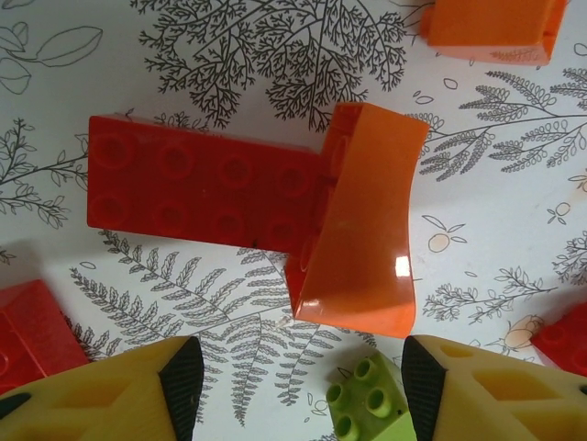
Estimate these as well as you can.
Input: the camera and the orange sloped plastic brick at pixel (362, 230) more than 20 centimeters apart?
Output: no
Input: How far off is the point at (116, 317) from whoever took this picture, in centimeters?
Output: 13.2 centimeters
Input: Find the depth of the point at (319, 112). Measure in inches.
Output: 4.6 inches
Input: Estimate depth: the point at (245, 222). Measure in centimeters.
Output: 10.6 centimeters
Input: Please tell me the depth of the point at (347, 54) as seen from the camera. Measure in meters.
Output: 0.113 meters
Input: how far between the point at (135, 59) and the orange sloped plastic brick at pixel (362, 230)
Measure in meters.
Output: 0.084 meters
